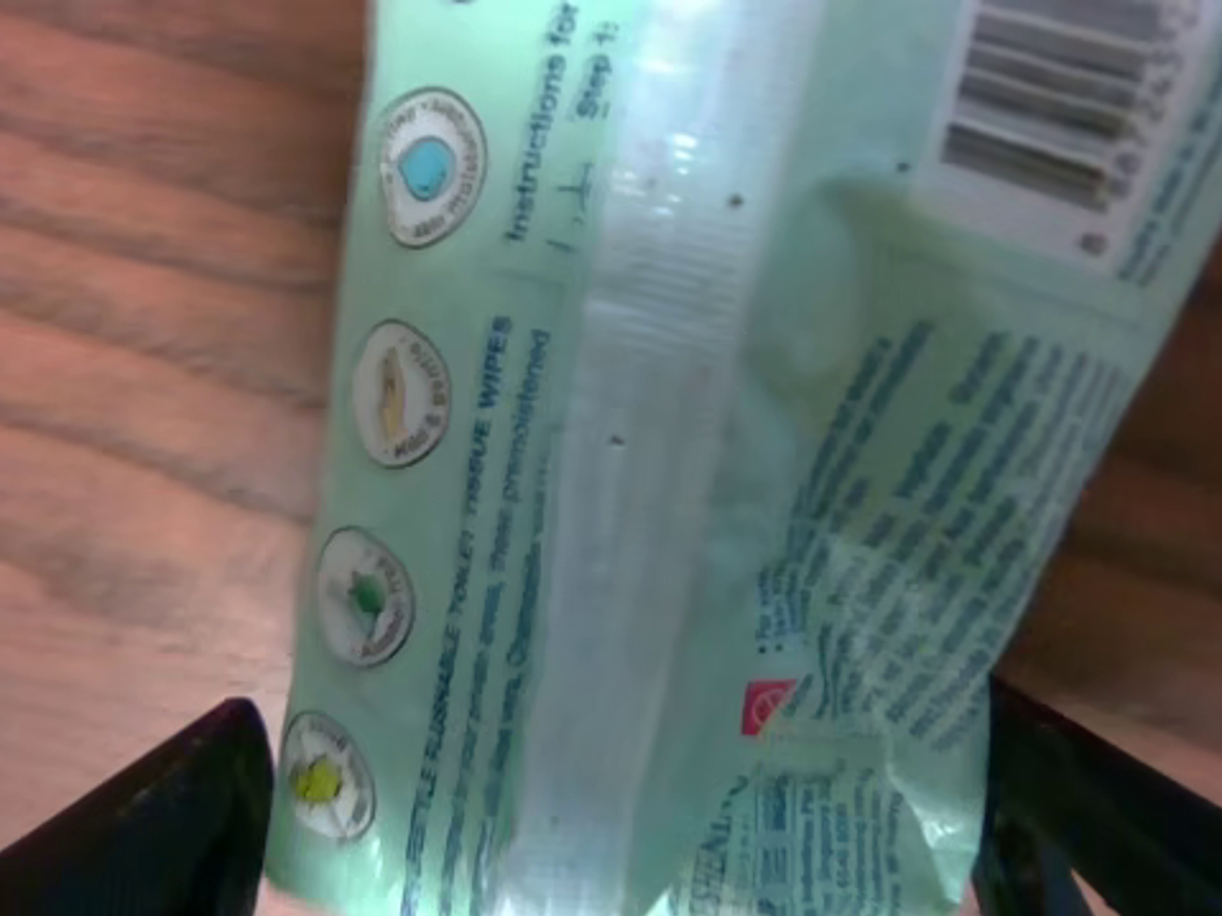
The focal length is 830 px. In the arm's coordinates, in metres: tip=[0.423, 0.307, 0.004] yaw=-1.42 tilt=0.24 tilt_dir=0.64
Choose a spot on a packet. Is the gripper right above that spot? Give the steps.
Packet: at (776, 258)
Going straight down, the gripper lands at: (582, 759)
Gap right in the picture ≈ 0.016 m
Gap up in the picture ≈ 0.055 m
Picture right, in the arm's axes = (cos(yaw), sin(yaw)) = (cos(-1.42), sin(-1.42)) = (0.150, -0.989)
Picture up, in the arm's axes = (-sin(yaw), cos(yaw)) = (0.989, 0.150)
Move = gap right * picture right + gap up * picture up = 0.016 * (0.150, -0.989) + 0.055 * (0.989, 0.150) = (0.057, -0.008) m
New position = tip + move = (0.423, 0.307) + (0.057, -0.008) = (0.480, 0.299) m
Distance to move = sqrt(0.057^2 + (-0.008)^2) = 0.058 m
Lined up (within 0.02 m)? 0.058 >= 0.02, so no
